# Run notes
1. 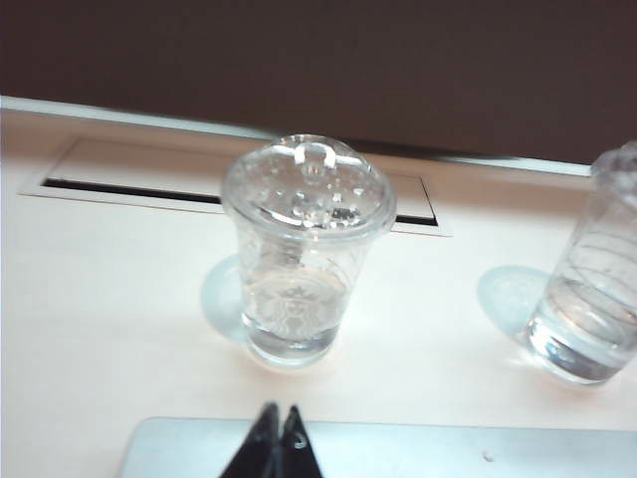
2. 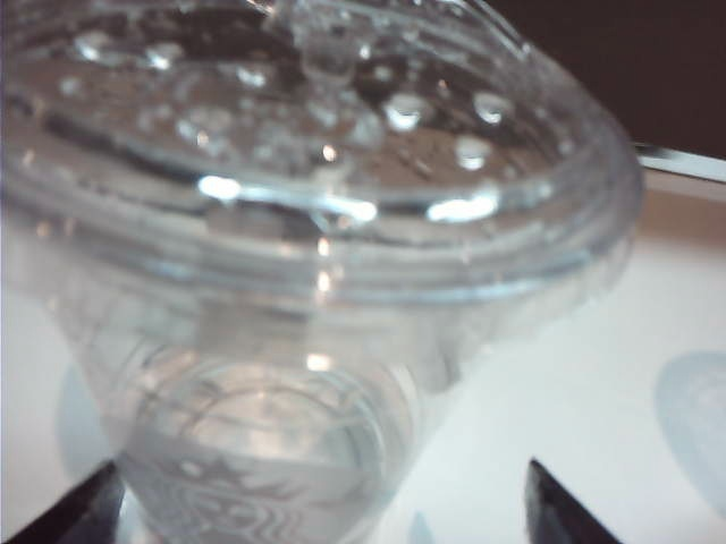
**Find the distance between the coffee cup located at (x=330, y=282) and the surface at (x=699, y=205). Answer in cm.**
29.9 centimetres

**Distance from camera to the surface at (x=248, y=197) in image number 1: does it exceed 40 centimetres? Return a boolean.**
false

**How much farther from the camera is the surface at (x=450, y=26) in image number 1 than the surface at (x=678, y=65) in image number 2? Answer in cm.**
11.5 centimetres

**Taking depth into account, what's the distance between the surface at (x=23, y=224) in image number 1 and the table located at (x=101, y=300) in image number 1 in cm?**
11.6 centimetres

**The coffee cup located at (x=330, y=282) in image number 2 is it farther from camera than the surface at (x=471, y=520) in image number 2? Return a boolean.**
true

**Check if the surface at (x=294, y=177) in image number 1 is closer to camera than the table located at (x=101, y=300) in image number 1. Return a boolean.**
true

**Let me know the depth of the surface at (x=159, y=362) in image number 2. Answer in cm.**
18.2 centimetres

